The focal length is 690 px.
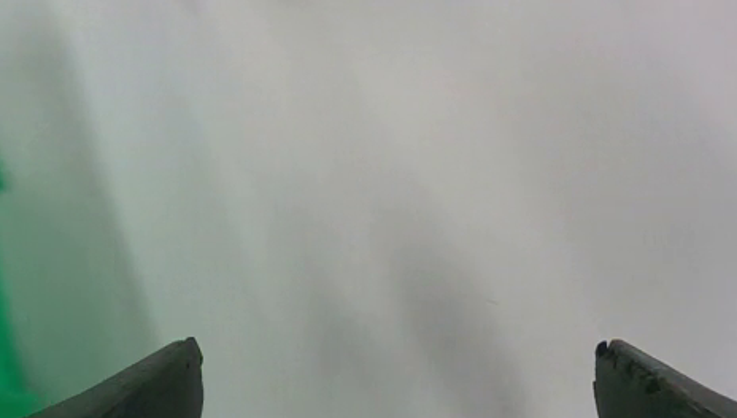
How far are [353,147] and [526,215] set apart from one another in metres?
0.064

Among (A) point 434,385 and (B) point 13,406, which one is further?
(A) point 434,385

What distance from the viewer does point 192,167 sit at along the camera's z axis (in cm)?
24.1

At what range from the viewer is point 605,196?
0.234 m

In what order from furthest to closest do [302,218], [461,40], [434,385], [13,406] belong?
[461,40], [302,218], [434,385], [13,406]

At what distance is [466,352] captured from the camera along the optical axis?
0.216 metres

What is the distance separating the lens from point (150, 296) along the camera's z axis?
8.84 inches

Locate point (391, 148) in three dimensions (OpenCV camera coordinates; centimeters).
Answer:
(0.8, -2.0, 24.2)

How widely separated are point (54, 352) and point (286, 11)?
14.3cm

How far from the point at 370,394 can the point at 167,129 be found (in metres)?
0.116

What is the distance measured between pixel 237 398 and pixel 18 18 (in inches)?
6.39

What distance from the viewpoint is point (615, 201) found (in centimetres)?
23.3

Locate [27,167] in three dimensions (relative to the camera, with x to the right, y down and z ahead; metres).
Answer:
(-0.116, -0.014, 0.242)

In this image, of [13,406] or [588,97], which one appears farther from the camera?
[588,97]

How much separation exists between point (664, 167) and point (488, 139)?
0.205 feet

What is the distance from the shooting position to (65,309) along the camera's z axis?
22.4 centimetres

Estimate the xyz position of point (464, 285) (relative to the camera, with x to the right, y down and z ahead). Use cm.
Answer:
(3.2, 2.5, 22.4)

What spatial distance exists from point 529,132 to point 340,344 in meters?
0.099

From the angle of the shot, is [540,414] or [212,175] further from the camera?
[212,175]

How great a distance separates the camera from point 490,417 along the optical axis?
0.208m

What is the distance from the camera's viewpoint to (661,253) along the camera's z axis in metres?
0.226

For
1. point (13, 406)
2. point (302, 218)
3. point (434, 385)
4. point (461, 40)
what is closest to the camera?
point (13, 406)

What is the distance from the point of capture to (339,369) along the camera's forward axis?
8.46 inches
